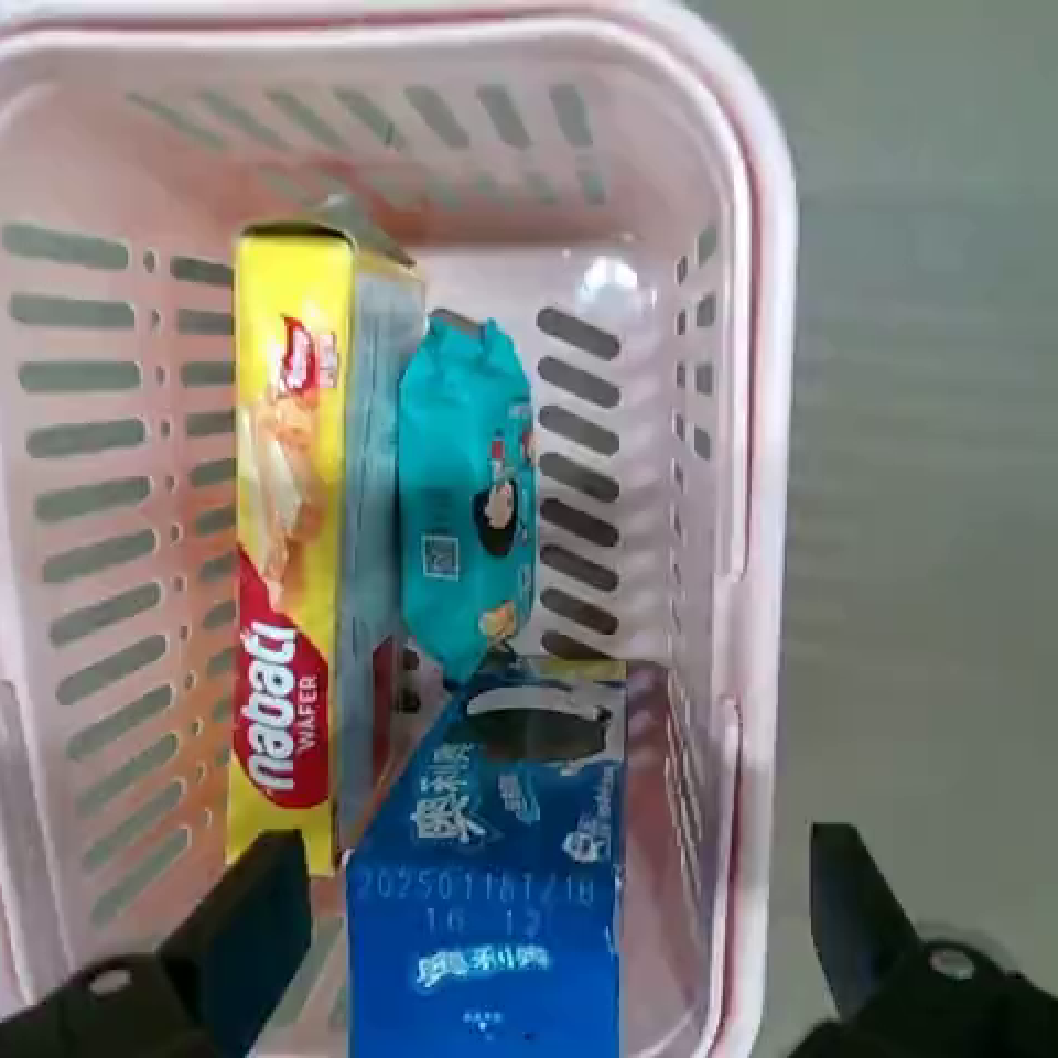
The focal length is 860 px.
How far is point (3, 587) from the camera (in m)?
0.208
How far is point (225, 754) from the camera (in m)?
0.304
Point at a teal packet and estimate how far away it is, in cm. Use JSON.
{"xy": [468, 519], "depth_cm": 28.8}
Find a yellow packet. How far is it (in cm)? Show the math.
Pixel: (292, 596)
Edge pixels: (320, 876), (330, 221)
Size in the image = √((330 − 320)² + (876 − 221)²) = 655 px
True size ≈ 20.0 cm
Distance from the camera = focal length × true size ÷ size in the image = 860 × 20.0 ÷ 655 = 26.3 cm
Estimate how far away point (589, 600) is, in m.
0.343
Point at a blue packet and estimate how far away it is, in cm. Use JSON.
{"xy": [490, 882], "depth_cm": 17.6}
